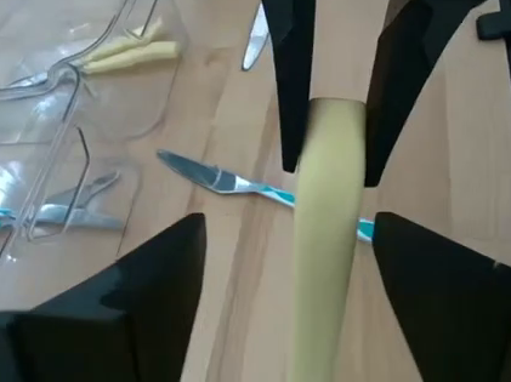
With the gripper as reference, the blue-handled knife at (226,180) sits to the left.
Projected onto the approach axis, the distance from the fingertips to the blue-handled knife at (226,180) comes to 7.4 inches.
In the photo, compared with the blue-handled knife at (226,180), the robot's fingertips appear lower.
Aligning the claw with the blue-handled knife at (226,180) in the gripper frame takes 1.2 inches to the left and 2.3 inches down.
